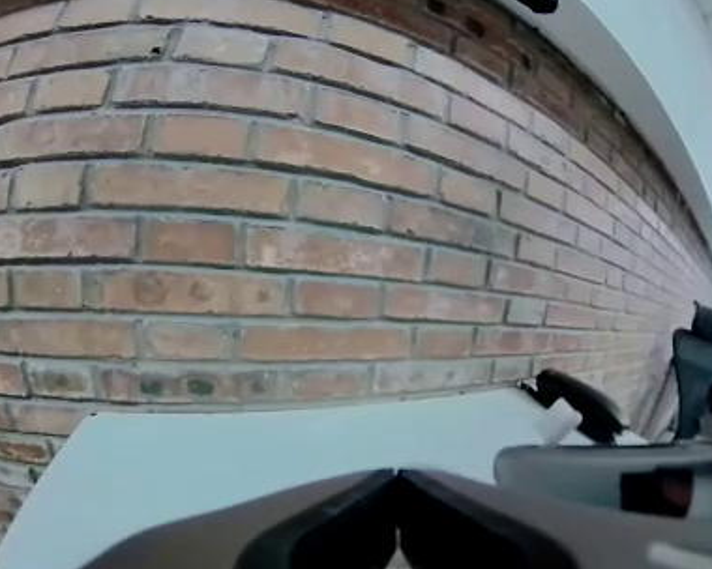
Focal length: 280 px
is the camera less than 5 inches away from the surface at <441, 463>
Write 1 for yes and 0 for no.
0
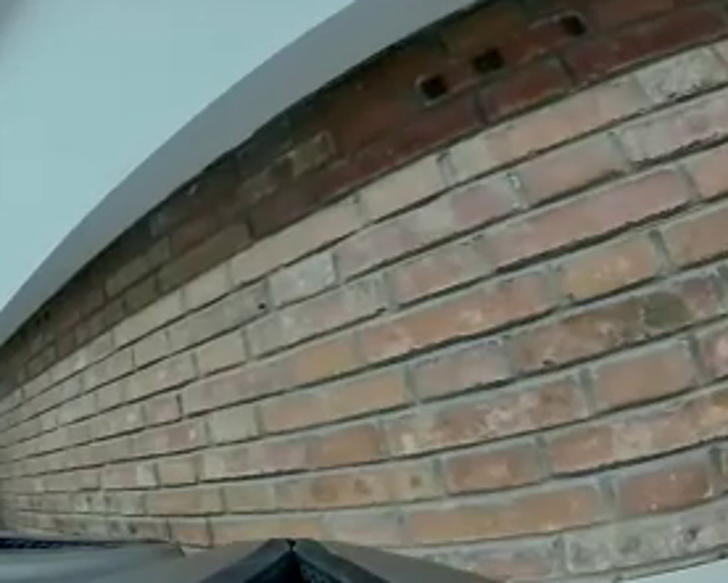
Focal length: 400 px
is the camera less than 12 inches away from the surface at <391, 283>
Write 1 for yes and 0 for no.
0
